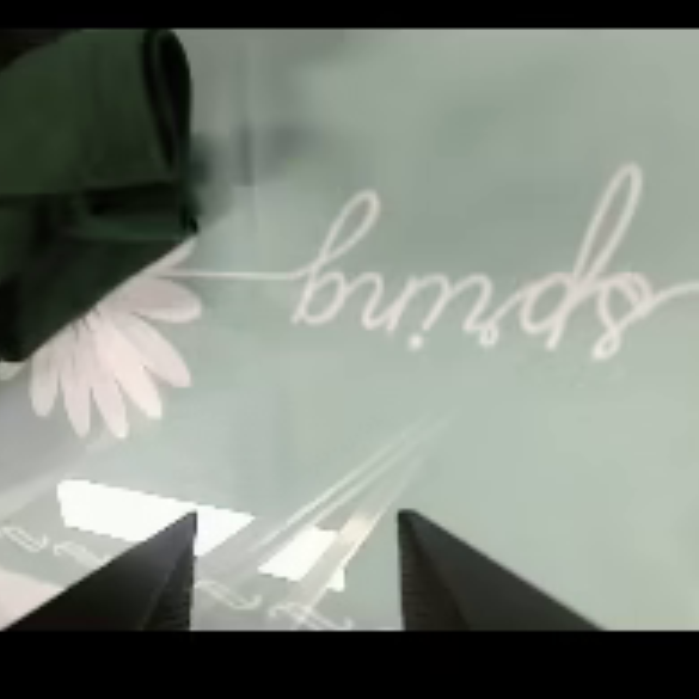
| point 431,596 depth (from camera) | 7 inches |
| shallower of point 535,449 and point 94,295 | point 535,449 |
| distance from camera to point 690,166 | 7 inches |
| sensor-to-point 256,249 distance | 10 inches |
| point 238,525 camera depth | 11 inches |
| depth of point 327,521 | 11 inches |
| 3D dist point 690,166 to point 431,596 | 4 inches |
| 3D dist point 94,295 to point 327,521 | 4 inches |
